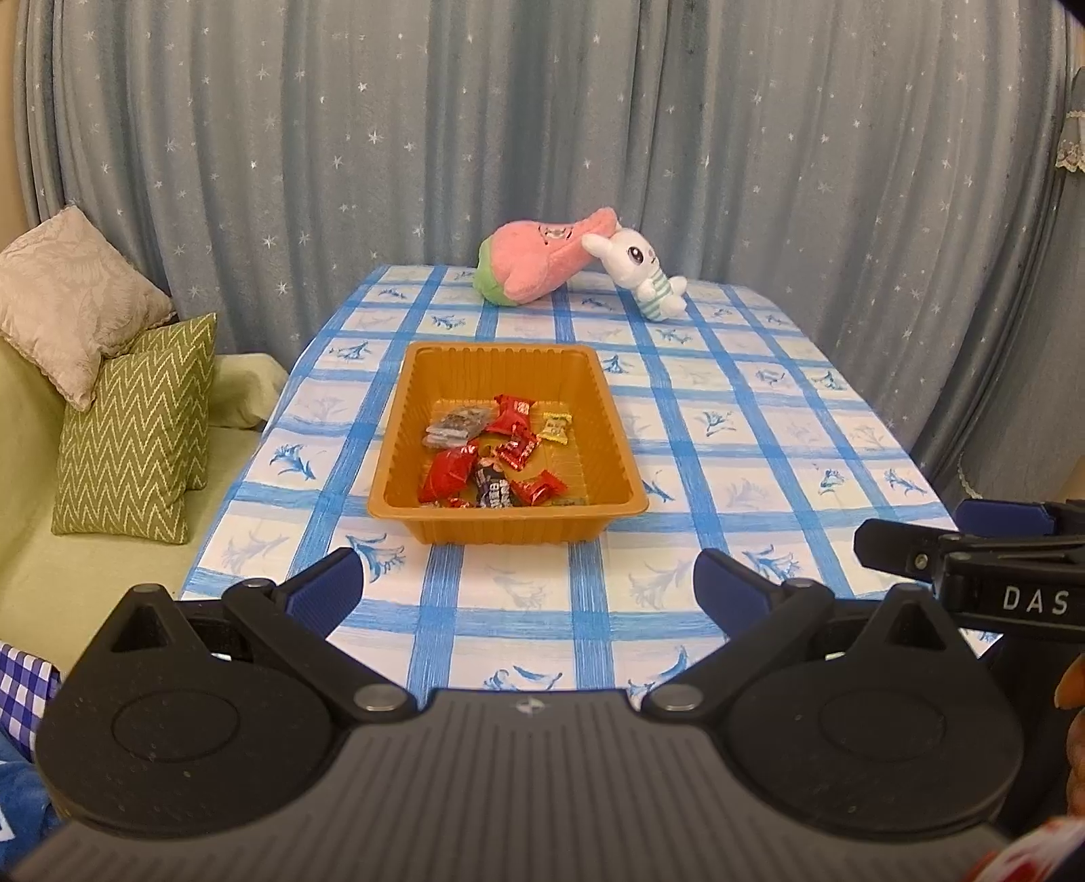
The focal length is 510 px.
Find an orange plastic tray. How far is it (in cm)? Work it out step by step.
Position in the image: (614, 421)
Edge pixels: (382, 444), (628, 444)
Size in the image = 628 − 382 = 246 px
True size ≈ 21.7 cm
Depth = focal length × true size ÷ size in the image = 510 × 21.7 ÷ 246 = 45.0 cm
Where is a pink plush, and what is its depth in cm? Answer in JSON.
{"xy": [536, 262], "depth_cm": 75.0}
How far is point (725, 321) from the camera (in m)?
0.84
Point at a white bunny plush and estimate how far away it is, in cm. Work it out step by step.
Position in the image: (645, 272)
Edge pixels: (609, 236), (681, 316)
Size in the image = √((681 − 609)² + (316 − 236)²) = 108 px
True size ≈ 16.9 cm
Depth = focal length × true size ÷ size in the image = 510 × 16.9 ÷ 108 = 79.8 cm
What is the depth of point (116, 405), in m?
0.74
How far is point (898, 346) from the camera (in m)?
1.12
